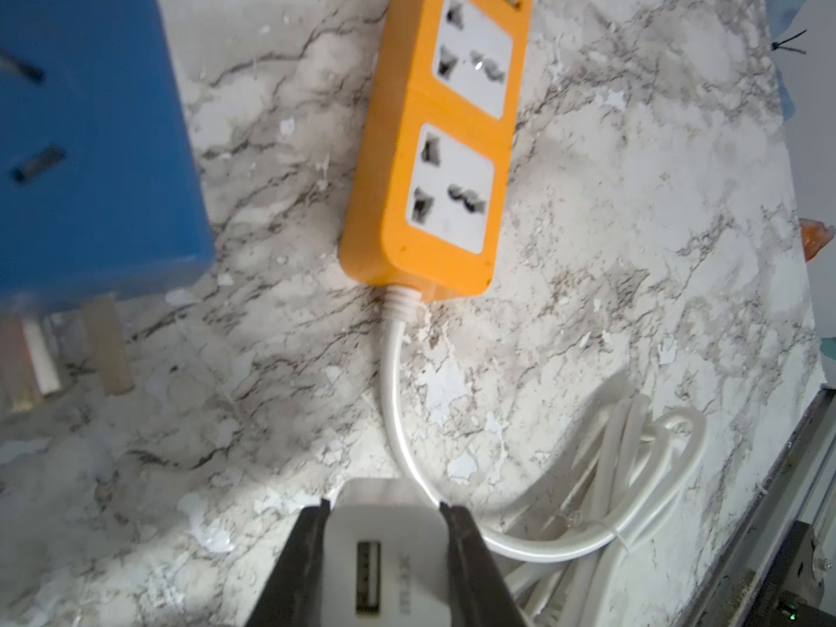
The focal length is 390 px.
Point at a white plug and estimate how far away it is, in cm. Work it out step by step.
Position in the image: (386, 604)
Endpoints: (323, 562), (447, 562)
Span in pixels = 447 - 323 = 124 px
Physical span ≈ 2.4 cm
Depth = focal length * physical span / span in pixels = 390 * 2.4 / 124 = 7.5 cm
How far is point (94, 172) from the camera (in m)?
0.06
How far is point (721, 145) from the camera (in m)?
0.32
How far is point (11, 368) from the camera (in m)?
0.07
